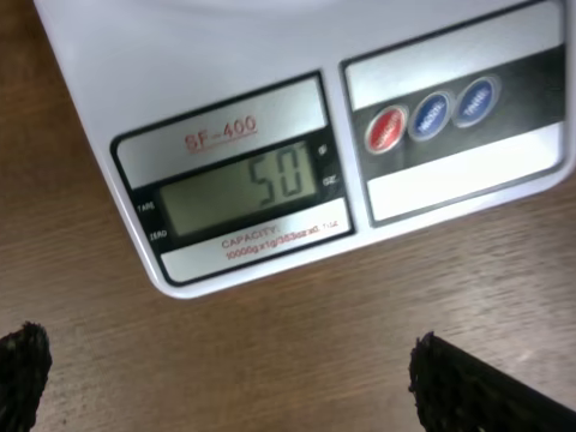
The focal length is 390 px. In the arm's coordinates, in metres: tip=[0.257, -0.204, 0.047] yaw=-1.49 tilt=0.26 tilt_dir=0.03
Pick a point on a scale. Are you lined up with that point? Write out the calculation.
Scale: pixel (310, 126)
Going straight down, the gripper lands at: (232, 287)
Offset right in the image ≈ 0.024 m
Offset up in the image ≈ 0.056 m
Image right, in the arm's axes = (cos(yaw), sin(yaw)) = (cos(-1.49), sin(-1.49)) = (0.081, -0.997)
Image up, in the arm's axes = (-sin(yaw), cos(yaw)) = (0.997, 0.081)
Move = offset right × image right + offset up × image up = 0.024 × (0.081, -0.997) + 0.056 × (0.997, 0.081) = (0.058, -0.019) m
New position = tip + move = (0.257, -0.204) + (0.058, -0.019) = (0.315, -0.223) m
Distance to move = √(0.058² + (-0.019)²) = 0.061 m
Lined up (within 0.02 m)? 0.061 ≥ 0.02, so no
